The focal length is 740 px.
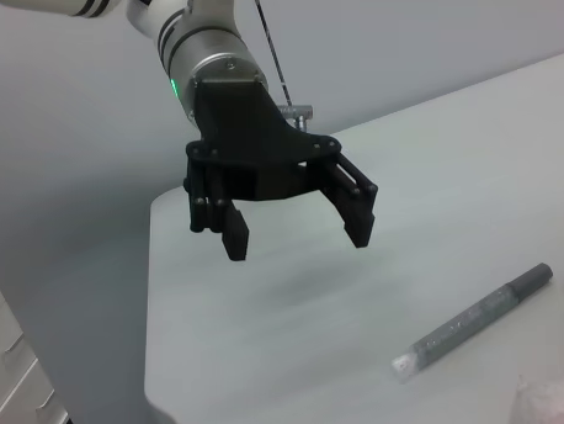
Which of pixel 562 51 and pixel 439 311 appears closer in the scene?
pixel 439 311

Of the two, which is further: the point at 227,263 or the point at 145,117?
the point at 145,117

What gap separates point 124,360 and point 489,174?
1.758 feet

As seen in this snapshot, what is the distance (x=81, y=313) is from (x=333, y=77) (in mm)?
422

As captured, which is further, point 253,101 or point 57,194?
point 57,194

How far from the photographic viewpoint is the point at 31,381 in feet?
5.045

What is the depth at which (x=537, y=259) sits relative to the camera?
0.521m

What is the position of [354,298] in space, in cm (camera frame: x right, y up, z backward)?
(5.3, -6.4, -54.5)

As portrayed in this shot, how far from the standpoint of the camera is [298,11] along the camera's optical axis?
0.837 m

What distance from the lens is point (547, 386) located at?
14.45 inches

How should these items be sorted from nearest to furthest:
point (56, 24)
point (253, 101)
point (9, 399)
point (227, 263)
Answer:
1. point (253, 101)
2. point (227, 263)
3. point (56, 24)
4. point (9, 399)

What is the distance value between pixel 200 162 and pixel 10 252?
0.543 metres

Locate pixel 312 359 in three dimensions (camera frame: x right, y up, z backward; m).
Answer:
(0.020, -0.098, -0.494)

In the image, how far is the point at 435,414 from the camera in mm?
414

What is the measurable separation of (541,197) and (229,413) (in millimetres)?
305

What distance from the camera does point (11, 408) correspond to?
4.783ft

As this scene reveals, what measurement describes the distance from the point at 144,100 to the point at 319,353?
449mm

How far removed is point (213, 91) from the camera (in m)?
0.459

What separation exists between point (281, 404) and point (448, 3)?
0.567m

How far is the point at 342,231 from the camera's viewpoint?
0.648 metres

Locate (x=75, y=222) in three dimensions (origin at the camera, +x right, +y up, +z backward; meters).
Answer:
(-0.243, -0.012, -0.883)

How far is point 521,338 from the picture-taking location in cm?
45.1

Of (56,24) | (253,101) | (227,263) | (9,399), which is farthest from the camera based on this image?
(9,399)
